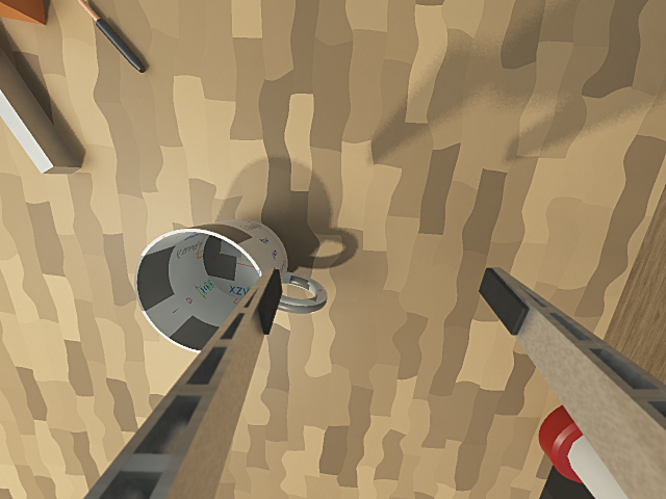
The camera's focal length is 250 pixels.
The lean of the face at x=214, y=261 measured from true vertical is 90°.
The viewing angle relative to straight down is 16°.
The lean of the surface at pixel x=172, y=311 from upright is 4°.
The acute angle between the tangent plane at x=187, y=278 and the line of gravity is 4°.
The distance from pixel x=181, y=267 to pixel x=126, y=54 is 158 mm.
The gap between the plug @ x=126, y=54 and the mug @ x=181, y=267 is 121 mm.
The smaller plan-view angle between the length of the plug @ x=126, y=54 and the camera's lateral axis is 50°.
